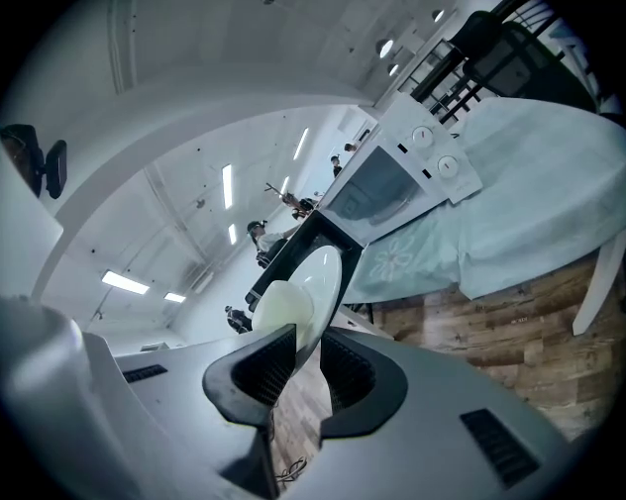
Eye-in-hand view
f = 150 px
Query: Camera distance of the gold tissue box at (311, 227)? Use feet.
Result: not in view
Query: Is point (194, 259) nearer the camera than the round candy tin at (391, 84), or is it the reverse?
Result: no round candy tin in this image
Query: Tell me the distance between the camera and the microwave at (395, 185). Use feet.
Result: 1.1 ft
